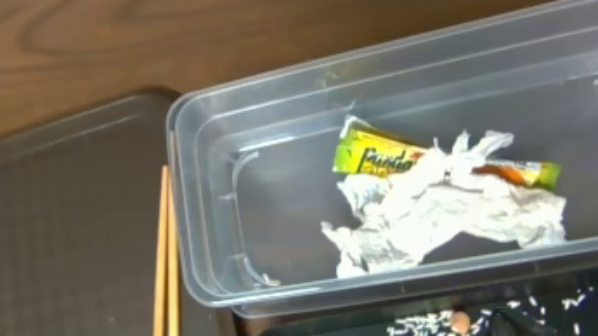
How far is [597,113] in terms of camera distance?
41.7cm

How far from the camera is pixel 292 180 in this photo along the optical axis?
16.83 inches

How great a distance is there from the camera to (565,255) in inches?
14.17

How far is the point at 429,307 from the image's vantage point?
393 mm

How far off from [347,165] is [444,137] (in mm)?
73

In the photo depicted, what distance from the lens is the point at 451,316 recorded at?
15.43 inches

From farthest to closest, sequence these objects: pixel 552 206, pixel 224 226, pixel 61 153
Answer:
pixel 61 153 → pixel 224 226 → pixel 552 206

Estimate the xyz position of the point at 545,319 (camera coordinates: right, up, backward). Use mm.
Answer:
(150, -94, -385)

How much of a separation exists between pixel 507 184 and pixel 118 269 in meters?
0.279

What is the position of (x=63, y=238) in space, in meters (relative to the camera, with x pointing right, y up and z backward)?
(-0.192, -0.058, -0.437)

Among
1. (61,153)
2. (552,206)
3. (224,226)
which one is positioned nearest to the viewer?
(552,206)

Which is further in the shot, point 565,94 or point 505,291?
point 565,94

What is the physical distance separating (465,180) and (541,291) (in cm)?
8.5

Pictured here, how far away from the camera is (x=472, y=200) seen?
15.01 inches

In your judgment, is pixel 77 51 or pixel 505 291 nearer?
pixel 505 291

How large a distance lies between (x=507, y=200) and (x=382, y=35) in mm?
158

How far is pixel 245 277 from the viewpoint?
40.6 cm

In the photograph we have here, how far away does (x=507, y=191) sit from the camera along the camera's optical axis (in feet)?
1.243

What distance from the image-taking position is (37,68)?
19.28 inches

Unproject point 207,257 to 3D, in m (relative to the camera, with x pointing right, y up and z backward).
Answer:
(-0.055, -0.053, -0.330)

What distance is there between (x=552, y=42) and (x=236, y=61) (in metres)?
0.225

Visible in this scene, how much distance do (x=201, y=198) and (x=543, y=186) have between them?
8.51 inches
